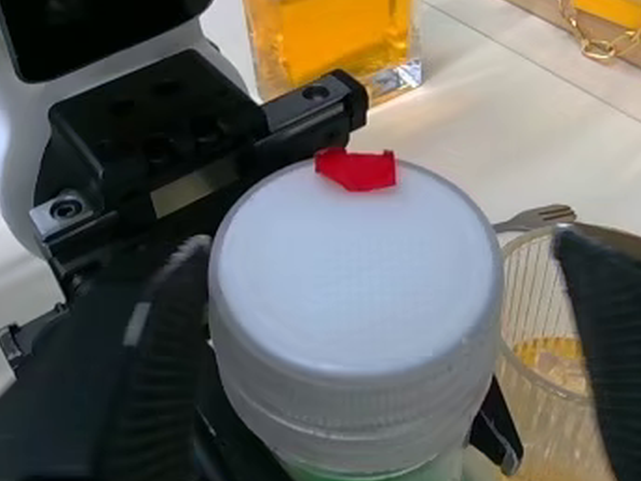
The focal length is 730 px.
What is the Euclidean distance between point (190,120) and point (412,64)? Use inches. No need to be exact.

Around 12 inches.

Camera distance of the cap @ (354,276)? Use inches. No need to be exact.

Around 4 inches.

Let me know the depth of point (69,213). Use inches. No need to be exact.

Around 5 inches.

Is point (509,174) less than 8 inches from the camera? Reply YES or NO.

NO.

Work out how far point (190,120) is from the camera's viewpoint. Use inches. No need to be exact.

Around 6 inches.

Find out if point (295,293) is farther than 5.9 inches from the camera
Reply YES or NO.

NO.

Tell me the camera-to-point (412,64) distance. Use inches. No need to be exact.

Around 17 inches.

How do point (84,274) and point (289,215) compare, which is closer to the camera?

Point (289,215).

